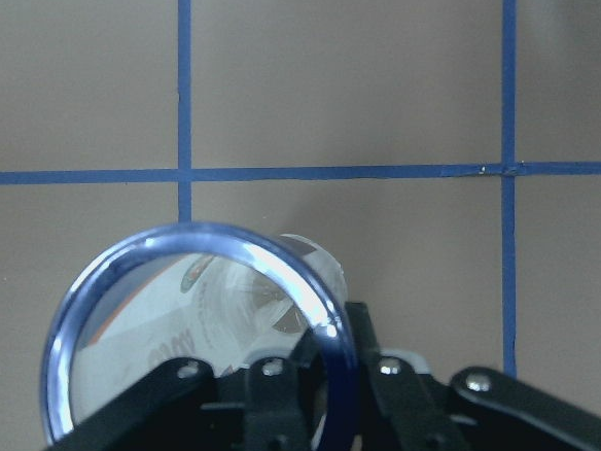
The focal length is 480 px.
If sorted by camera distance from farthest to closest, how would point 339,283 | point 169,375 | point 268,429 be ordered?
1. point 339,283
2. point 169,375
3. point 268,429

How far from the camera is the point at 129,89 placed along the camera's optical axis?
0.362 metres

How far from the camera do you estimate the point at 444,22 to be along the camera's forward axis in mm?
358

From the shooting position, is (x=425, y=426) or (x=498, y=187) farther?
(x=498, y=187)

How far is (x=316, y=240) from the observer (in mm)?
360

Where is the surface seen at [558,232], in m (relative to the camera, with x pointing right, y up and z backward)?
(0.192, -0.005, -0.357)

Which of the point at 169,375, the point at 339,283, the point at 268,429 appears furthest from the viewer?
the point at 339,283

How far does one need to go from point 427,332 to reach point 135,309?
24.2 centimetres

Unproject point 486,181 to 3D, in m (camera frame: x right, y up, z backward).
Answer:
(0.138, 0.033, -0.358)

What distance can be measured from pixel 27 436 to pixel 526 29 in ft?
1.586

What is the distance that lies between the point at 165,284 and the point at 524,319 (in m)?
0.279

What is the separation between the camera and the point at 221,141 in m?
0.361

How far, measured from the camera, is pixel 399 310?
35.9 centimetres

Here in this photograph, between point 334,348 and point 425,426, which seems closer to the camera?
point 425,426

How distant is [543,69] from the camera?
0.357m

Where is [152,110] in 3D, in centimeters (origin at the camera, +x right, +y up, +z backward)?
(-11.1, 8.7, -36.2)

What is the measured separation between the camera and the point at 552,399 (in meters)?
0.101

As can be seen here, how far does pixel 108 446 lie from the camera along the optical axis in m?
0.089

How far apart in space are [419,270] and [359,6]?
203 mm

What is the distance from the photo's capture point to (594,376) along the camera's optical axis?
357 millimetres

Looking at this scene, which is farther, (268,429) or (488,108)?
(488,108)

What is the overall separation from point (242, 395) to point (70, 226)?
1.000 ft

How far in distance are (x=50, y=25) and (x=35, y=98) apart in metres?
0.057
